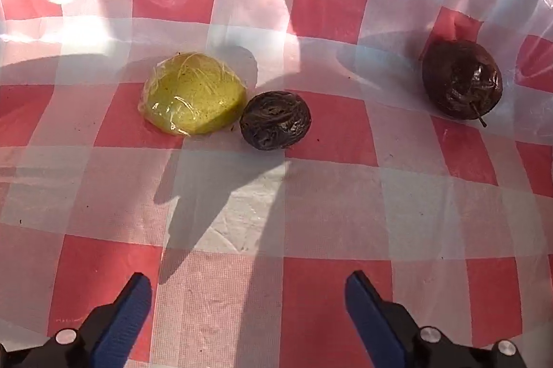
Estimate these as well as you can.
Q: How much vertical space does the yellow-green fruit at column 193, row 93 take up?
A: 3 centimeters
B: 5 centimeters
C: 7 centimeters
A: A
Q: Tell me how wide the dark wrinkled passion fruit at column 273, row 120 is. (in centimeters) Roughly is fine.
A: 4 centimeters
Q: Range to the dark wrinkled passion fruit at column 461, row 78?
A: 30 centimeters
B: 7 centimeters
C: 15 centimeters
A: C
